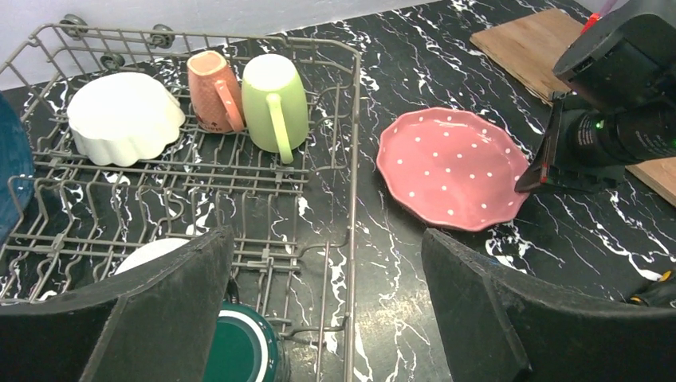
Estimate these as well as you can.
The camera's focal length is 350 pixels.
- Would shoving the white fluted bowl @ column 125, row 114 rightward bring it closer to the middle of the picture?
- yes
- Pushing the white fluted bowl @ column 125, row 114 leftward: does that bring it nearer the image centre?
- no
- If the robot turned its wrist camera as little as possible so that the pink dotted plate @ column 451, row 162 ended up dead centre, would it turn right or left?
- right
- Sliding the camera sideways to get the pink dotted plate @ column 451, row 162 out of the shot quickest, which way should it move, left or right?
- left
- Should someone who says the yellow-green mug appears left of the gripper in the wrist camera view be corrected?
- no
